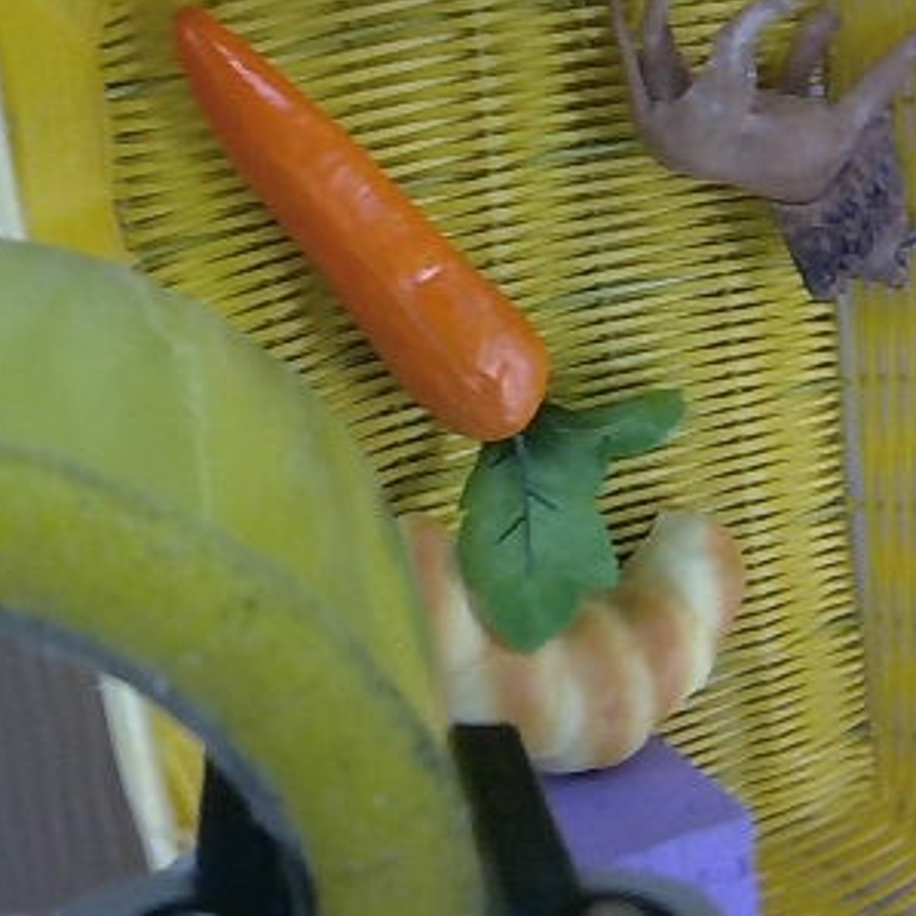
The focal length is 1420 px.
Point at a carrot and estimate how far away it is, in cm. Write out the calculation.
Location: (451, 338)
Edges: (177, 53), (528, 417)
Apparent size = sqrt((528 - 177)**2 + (417 - 53)**2) = 506 px
Physical size ~ 13.3 cm
Depth = focal length * physical size / apparent size = 1420 * 13.3 / 506 = 37.3 cm
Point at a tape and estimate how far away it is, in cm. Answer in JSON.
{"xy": [1, 436], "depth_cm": 12.0}
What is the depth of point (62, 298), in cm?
14.9
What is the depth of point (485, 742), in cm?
15.0
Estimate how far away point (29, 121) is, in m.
0.321
